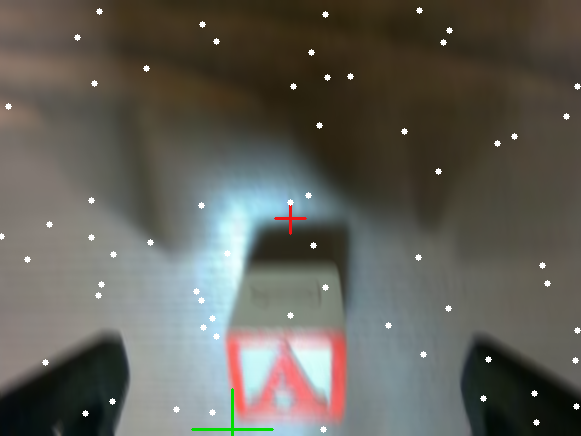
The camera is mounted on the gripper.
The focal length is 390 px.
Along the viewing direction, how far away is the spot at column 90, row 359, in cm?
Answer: Roughly 8.1 centimeters.
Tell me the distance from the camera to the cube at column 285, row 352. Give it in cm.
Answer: Estimated at 9.3 centimeters.
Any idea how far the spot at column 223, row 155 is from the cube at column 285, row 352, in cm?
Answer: The distance is about 5.3 centimeters.
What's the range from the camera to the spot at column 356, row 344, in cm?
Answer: It's about 13.2 centimeters away.
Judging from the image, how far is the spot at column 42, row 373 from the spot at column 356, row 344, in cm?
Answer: The distance is about 9.2 centimeters.
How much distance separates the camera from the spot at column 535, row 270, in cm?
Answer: Its depth is about 11.8 centimeters.
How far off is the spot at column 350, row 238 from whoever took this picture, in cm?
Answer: About 11.5 centimeters from the camera.
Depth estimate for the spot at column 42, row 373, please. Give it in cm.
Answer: 7.2 centimeters, roughly.
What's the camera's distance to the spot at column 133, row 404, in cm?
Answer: It's about 14.8 centimeters away.
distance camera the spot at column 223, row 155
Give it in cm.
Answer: I'd say 10.7 centimeters.
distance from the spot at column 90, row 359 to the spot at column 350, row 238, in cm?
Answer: roughly 7.2 centimeters
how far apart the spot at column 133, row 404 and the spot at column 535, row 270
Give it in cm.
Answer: About 14.7 centimeters.
